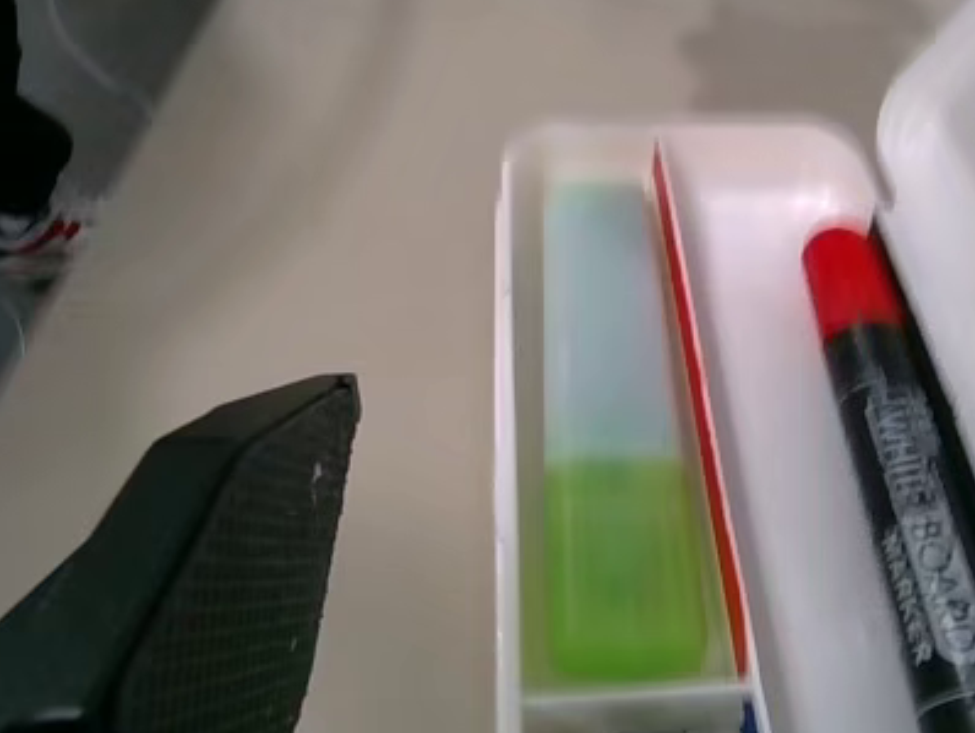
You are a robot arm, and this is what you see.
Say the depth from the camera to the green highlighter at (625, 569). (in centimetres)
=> About 16.4 centimetres.
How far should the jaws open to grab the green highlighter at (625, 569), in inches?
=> About 1.0 inches.
